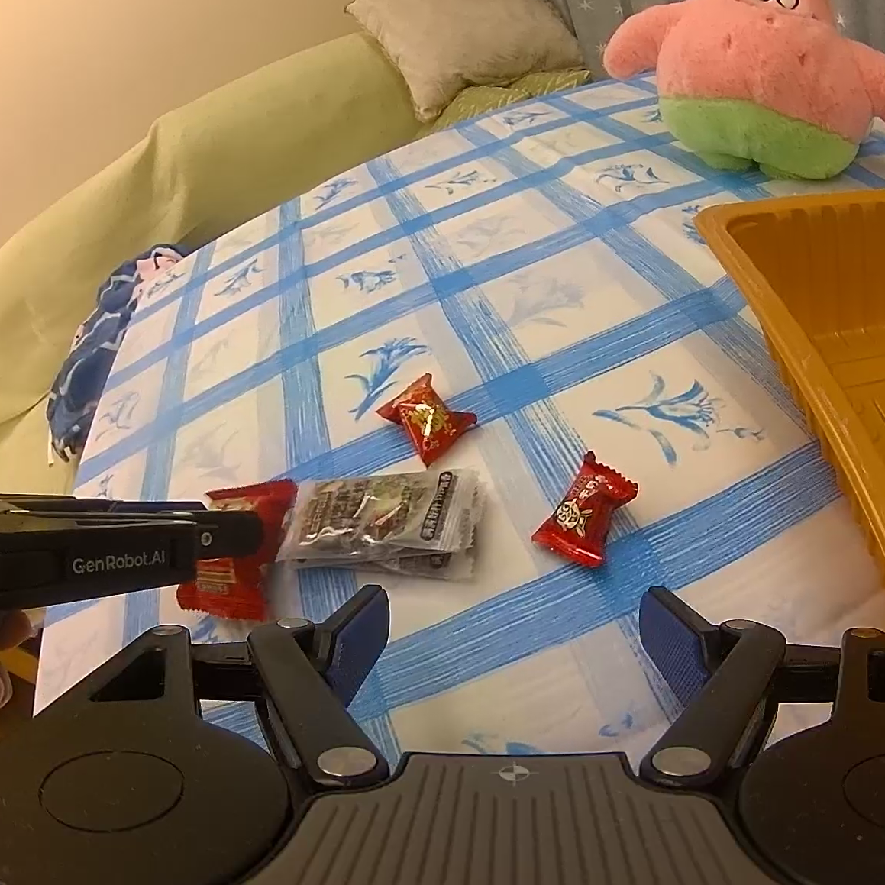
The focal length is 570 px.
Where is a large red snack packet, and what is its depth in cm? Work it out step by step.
Pixel: (576, 533)
Endpoints: (563, 556), (616, 473)
Apparent span = sqrt((616 - 563)^2 + (556 - 473)^2) = 98 px
Real span ≈ 3.7 cm
Depth = focal length * real span / apparent span = 570 * 3.7 / 98 = 21.5 cm
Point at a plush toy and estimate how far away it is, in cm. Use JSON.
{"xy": [763, 82], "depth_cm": 28.9}
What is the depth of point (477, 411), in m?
0.28
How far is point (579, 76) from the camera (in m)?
0.95
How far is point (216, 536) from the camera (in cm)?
19.6
